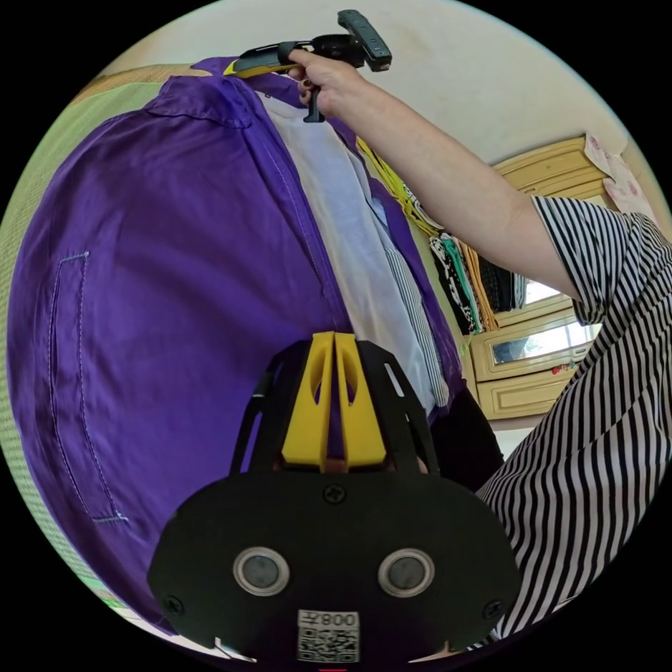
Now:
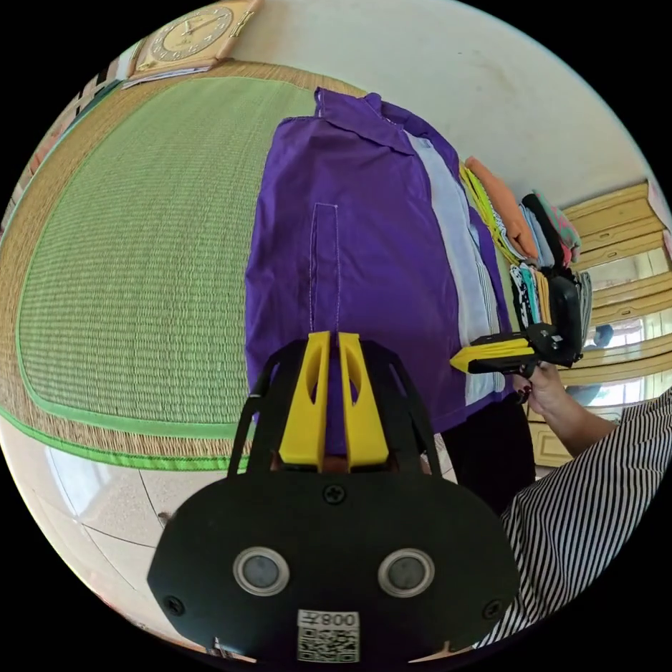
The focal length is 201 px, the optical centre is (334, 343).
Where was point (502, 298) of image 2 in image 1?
[426, 282]
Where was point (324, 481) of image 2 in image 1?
on the gripper
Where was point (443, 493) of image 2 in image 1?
on the gripper
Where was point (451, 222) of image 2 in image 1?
[340, 199]
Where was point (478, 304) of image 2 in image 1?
[396, 311]
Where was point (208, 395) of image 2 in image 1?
out of view
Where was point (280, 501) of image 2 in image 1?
on the gripper
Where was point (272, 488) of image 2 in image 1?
on the gripper
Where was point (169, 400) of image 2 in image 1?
out of view
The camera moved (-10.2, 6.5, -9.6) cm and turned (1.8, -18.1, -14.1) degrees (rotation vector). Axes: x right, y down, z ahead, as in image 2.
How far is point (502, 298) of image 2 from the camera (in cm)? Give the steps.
In image 1: (426, 282)
Lens distortion: too large to triangulate
Estimated depth ~ 37.2 cm
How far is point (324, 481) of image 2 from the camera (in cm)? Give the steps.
In image 1: it moves with the camera, so can't triangulate
Estimated depth ~ 5.0 cm
